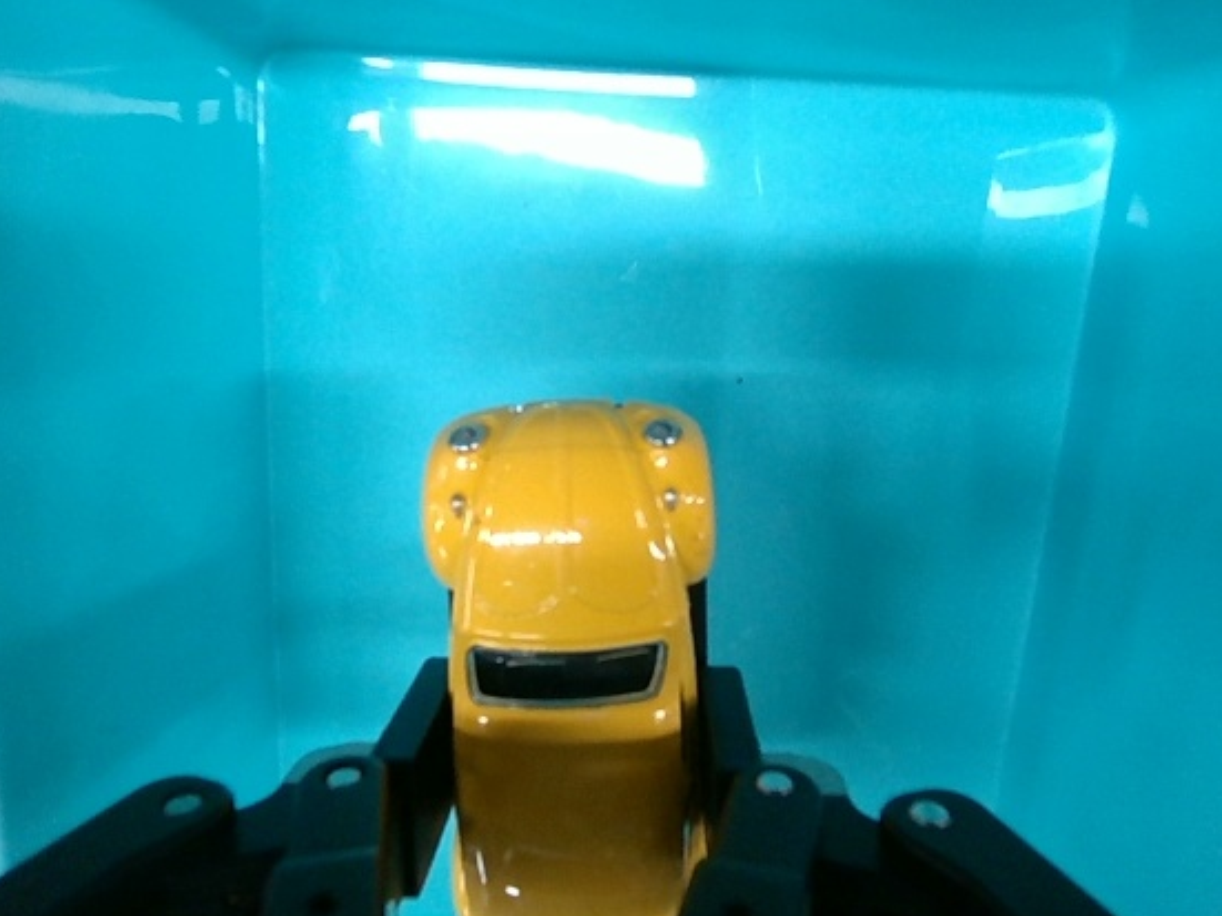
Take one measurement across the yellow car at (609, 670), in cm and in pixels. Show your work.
Real size ≈ 3.8 cm
Edges: (451, 670), (695, 670)
Size in pixels = 695 - 451 = 244 px
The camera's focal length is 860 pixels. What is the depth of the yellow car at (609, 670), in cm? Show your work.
Distance from the camera = focal length · real size / size in pixels = 860 · 3.8 / 244 = 13.4 cm
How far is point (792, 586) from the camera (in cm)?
24.6
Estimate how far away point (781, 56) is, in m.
0.199
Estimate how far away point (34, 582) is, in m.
0.165
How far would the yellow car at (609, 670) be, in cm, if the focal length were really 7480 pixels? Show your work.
Distance from the camera = focal length · real size / size in pixels = 7480 · 3.8 / 244 = 116.5 cm
